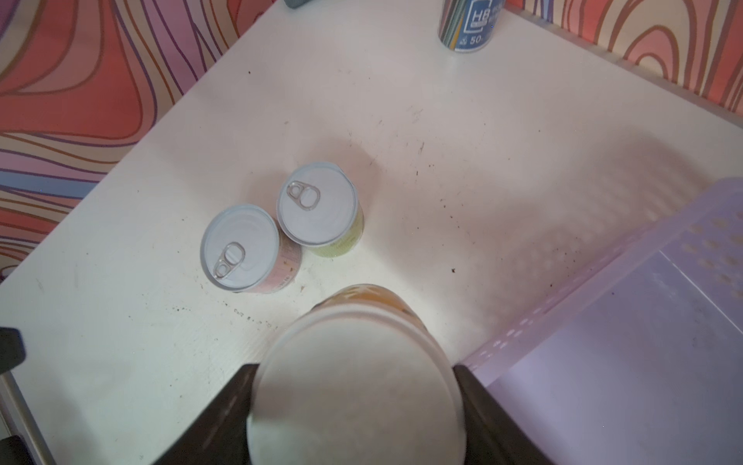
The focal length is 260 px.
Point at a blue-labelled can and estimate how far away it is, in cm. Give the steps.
Pixel: (468, 16)
Edges: (440, 25), (493, 25)
Size in pixels = 493 - 440 = 53 px
Physical size ≈ 6.0 cm
Depth = focal length · physical size / size in pixels = 260 · 6.0 / 53 = 29.4 cm
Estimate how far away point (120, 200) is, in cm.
33.0
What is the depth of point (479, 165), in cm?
29.0
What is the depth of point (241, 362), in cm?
26.7
